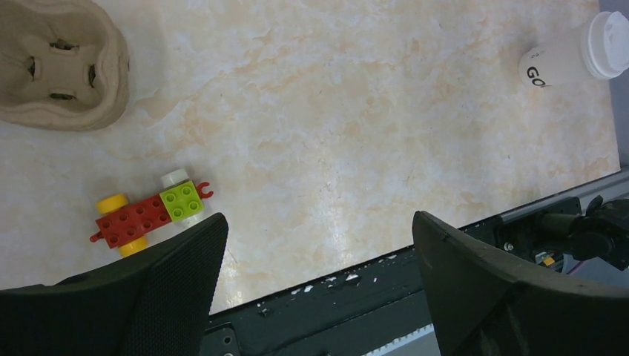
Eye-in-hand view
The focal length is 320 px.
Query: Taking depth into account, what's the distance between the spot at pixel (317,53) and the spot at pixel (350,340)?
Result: 38 cm.
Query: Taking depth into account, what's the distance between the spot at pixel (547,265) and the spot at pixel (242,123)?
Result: 54 cm.
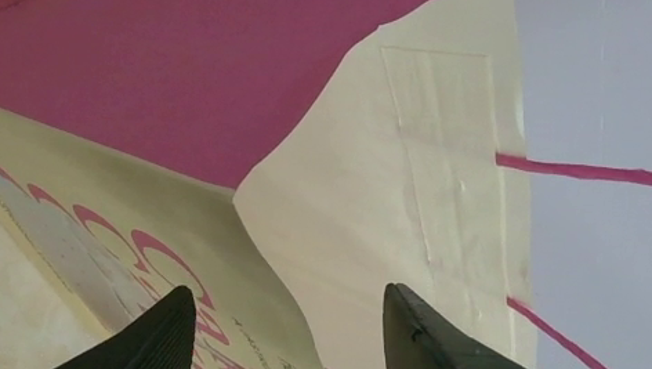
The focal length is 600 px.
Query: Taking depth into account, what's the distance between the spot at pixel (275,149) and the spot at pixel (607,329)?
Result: 49 cm.
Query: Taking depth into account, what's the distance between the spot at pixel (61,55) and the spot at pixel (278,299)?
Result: 13 cm.
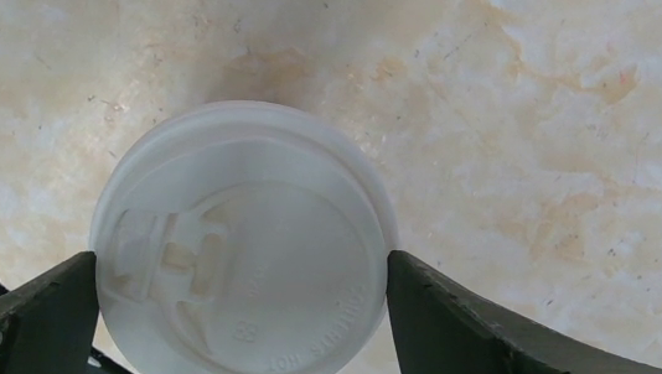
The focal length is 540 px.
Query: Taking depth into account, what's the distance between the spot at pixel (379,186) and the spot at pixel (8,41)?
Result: 18 cm.
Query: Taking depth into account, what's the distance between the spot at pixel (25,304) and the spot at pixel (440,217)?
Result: 22 cm.
